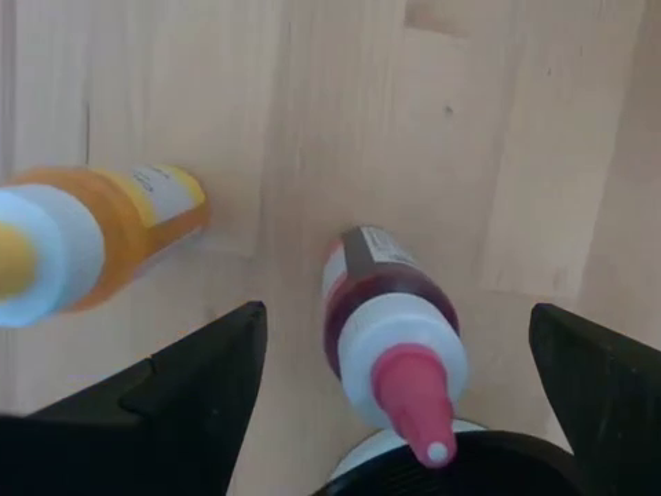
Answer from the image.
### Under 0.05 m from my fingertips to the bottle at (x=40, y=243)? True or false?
False

